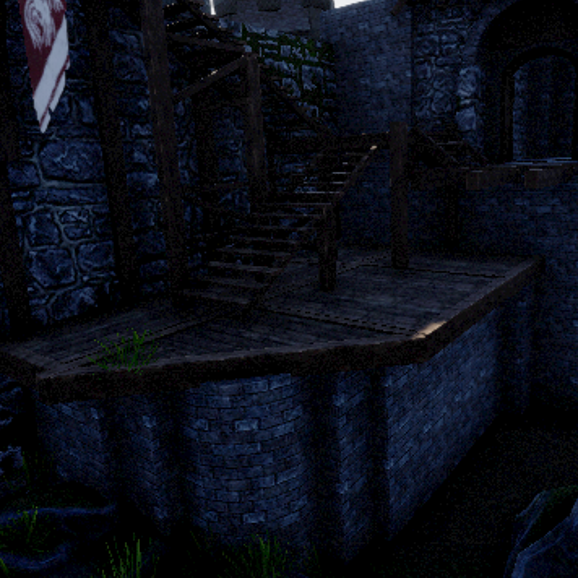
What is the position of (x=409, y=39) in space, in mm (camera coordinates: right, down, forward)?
(3294, -6778, 13739)

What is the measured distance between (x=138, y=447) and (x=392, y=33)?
12.3 m

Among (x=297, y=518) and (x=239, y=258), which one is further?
(x=239, y=258)

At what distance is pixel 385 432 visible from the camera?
28.6ft

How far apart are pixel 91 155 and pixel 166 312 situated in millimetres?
3305

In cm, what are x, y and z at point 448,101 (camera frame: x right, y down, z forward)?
(429, -503, 1357)

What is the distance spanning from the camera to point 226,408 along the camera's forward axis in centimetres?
743

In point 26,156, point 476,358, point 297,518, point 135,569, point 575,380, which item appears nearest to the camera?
point 135,569

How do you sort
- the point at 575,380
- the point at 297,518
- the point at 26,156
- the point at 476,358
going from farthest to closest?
the point at 575,380, the point at 476,358, the point at 26,156, the point at 297,518

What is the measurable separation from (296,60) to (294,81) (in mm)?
576

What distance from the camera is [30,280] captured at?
9301mm

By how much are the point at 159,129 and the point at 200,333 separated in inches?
139

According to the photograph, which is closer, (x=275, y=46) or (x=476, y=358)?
(x=476, y=358)

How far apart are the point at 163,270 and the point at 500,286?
23.3ft

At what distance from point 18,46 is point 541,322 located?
12.9 m

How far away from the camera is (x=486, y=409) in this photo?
1262cm

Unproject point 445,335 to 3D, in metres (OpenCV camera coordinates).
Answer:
(2.54, 0.74, 8.34)

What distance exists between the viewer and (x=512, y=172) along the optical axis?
12226 mm

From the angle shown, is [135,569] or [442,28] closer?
[135,569]

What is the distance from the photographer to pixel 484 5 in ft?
40.9

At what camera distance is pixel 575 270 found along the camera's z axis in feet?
40.9

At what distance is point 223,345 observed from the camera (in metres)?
8.06

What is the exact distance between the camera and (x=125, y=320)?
960 cm
